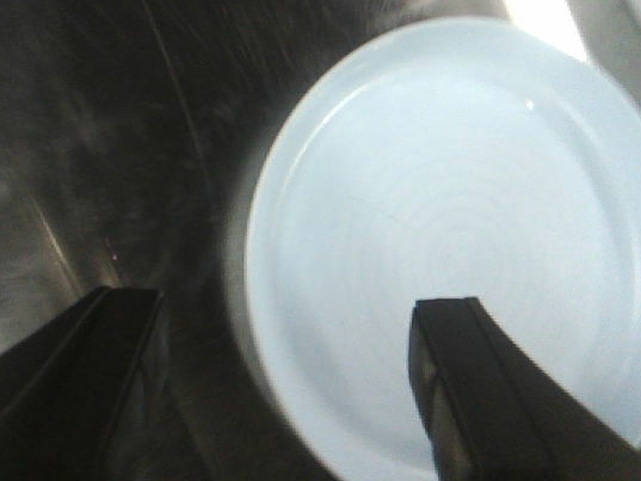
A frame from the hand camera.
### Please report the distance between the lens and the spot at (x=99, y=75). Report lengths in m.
0.177 m

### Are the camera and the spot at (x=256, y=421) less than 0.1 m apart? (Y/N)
N

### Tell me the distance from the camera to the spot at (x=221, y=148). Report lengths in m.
0.187 m

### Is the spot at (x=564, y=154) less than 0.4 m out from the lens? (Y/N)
Y

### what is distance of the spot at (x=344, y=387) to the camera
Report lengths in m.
0.200 m

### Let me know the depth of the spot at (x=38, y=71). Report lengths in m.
0.172 m

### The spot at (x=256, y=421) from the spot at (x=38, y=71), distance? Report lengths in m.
0.129 m

